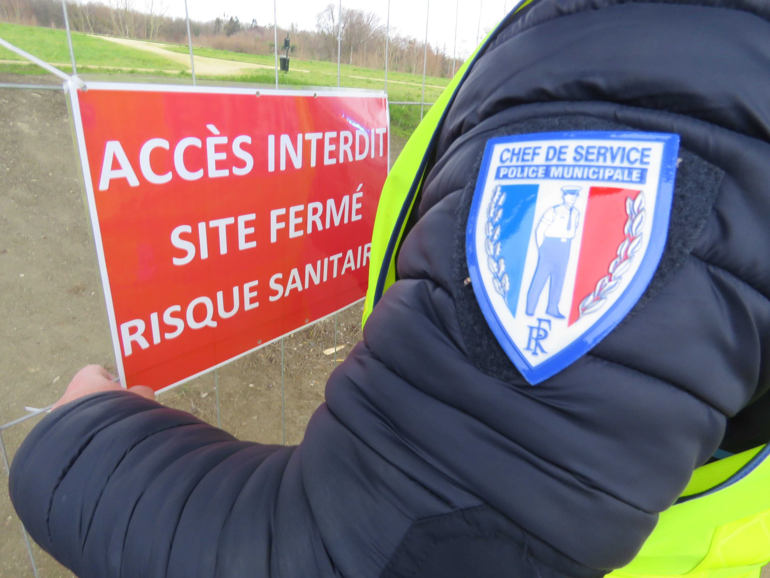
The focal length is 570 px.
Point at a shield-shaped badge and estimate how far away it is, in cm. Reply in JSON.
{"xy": [567, 237], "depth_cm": 22.3}
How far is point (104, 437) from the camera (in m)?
0.293
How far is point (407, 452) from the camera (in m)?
0.245
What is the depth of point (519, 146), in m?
0.236
